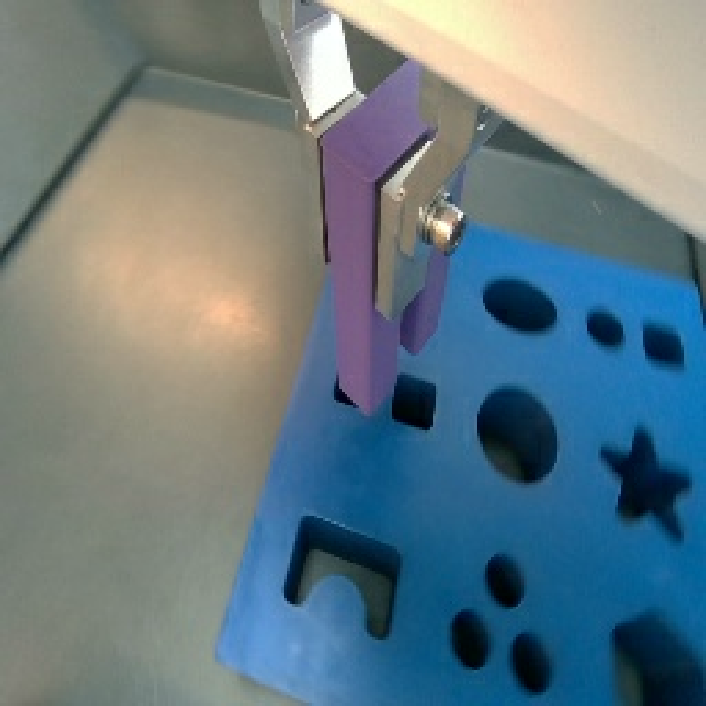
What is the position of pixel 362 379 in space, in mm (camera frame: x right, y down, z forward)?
(7, 8, 181)

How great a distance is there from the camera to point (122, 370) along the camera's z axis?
30.3cm

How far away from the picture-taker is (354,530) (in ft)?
0.689

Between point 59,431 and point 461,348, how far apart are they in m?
0.264

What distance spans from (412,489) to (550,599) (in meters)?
0.072

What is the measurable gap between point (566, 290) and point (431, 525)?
5.80 inches

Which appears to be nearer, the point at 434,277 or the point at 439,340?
the point at 434,277

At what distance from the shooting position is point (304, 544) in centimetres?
23.2

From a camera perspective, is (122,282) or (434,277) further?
(122,282)

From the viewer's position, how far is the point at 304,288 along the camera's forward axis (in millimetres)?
334

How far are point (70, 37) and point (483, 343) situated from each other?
436mm

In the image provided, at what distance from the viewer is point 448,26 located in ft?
0.235

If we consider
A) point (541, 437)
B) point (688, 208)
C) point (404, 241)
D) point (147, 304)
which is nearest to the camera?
point (688, 208)

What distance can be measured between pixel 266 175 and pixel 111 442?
21.2 cm

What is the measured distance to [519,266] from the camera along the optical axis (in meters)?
0.278

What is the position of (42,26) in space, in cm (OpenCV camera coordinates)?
(-27.6, -22.3, 38.9)

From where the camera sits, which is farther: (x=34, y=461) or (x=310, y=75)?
(x=34, y=461)

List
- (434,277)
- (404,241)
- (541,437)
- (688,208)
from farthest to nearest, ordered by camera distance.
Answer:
(541,437), (434,277), (404,241), (688,208)

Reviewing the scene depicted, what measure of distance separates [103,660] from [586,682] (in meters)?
0.239

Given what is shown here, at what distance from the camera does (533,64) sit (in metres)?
0.065

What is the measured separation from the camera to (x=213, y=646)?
9.17 inches

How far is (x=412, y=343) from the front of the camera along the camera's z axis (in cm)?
20.5

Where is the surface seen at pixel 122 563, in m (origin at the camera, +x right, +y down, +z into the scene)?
(-0.130, 0.093, 0.250)
